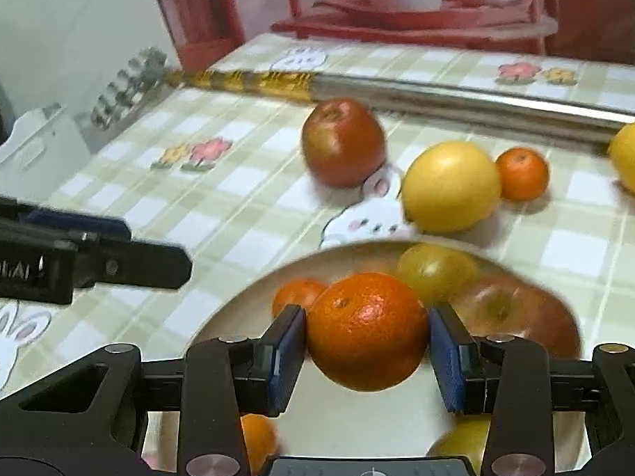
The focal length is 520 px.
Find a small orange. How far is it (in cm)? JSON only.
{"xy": [369, 323], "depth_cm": 12.6}
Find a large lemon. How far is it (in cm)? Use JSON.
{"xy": [451, 188], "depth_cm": 29.3}
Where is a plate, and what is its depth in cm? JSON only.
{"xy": [327, 421], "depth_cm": 23.2}
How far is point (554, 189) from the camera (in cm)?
33.5
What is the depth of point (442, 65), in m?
0.522
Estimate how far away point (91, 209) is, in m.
0.434
